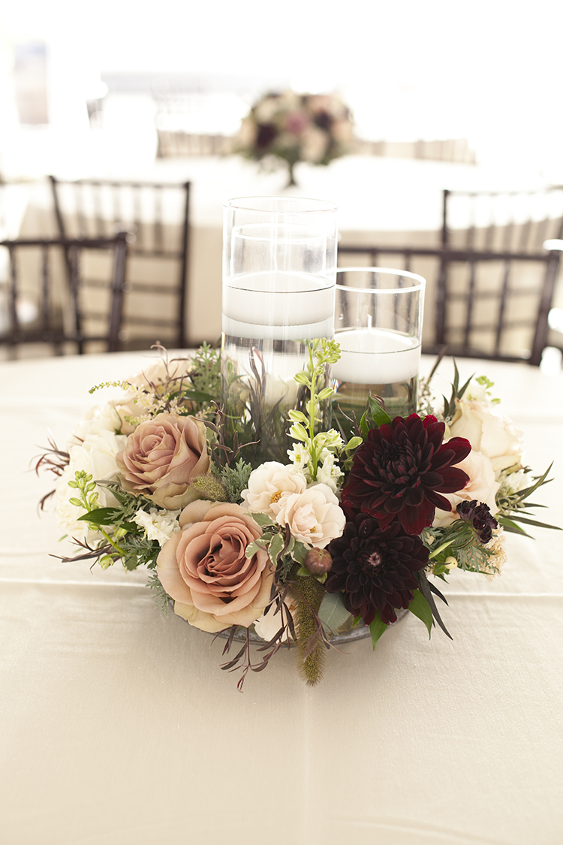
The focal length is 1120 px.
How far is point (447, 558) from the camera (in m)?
0.976
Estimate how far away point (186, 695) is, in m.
0.961
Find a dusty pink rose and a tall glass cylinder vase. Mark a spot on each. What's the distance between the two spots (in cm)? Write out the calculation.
Dusty pink rose: pixel (216, 567), depth ≈ 90.8 cm
Tall glass cylinder vase: pixel (272, 313), depth ≈ 95.2 cm
Offset in the image plane ≈ 21.5 cm
Depth offset = 95.2 - 90.8 = 4.4 cm
Straight-line distance = sqrt(offset in the image plane^2 + depth offset^2) = sqrt(21.5^2 + 4.4^2) = 21.9 cm
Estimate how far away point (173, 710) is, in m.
0.946
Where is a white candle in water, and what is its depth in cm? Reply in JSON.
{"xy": [278, 306], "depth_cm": 95.0}
